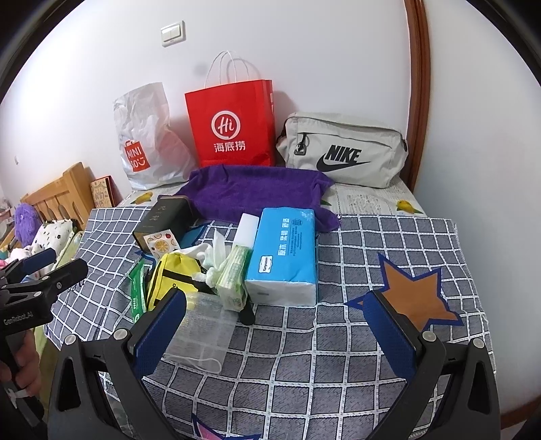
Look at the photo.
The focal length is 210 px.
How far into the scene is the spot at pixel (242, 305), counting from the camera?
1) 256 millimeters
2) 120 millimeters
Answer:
1
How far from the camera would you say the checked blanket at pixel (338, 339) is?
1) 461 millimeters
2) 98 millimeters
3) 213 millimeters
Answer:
3
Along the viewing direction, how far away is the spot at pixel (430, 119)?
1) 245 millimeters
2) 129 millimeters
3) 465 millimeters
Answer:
3
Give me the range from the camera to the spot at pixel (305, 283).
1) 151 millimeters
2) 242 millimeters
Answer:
2
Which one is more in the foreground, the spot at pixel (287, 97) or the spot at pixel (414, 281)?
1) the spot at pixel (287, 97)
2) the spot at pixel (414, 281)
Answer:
2
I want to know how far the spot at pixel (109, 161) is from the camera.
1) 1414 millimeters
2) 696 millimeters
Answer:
2
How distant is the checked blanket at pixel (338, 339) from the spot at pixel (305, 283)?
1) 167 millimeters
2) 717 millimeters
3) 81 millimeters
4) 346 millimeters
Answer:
3
